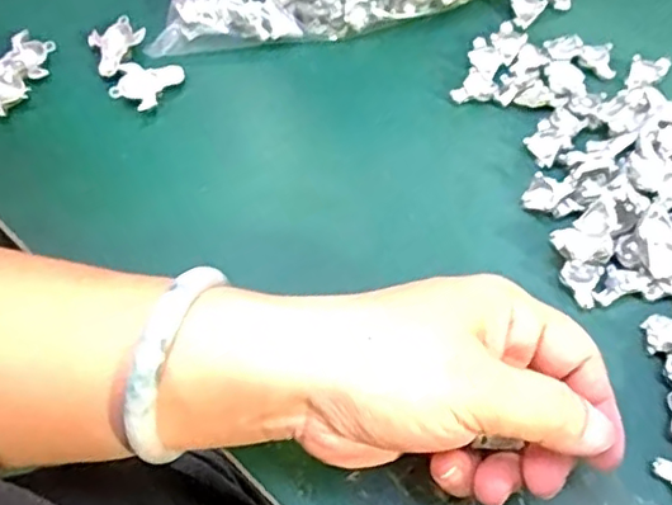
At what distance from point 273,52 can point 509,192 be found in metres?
0.15

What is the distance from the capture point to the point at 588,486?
27.2cm

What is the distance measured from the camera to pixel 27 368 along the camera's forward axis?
240 millimetres

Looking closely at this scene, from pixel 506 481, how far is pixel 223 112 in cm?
22.8

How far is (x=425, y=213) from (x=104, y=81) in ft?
0.59

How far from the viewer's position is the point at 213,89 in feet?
1.25

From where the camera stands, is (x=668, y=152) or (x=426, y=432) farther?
(x=668, y=152)

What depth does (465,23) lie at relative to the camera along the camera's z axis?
38.6 cm

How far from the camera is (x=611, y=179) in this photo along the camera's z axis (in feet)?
1.03

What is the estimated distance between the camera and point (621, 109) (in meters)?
0.34

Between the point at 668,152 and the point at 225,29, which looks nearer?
the point at 668,152

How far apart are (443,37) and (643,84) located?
10.4cm

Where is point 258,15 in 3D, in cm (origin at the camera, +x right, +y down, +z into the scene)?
(-4.0, -12.1, 38.1)

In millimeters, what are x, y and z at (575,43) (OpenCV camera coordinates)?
(121, -106, 369)

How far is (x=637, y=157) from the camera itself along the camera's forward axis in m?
0.32

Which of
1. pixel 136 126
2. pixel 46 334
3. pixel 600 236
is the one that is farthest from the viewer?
pixel 136 126

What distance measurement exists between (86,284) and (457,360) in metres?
0.13

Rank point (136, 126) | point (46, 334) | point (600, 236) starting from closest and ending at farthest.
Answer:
point (46, 334)
point (600, 236)
point (136, 126)

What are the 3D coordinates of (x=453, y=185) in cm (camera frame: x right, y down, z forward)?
(5.5, -3.1, 34.3)

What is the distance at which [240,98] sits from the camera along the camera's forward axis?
1.246 ft

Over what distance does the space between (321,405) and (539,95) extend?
206 millimetres

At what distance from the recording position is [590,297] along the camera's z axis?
0.998 ft

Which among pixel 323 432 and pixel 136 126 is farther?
pixel 136 126
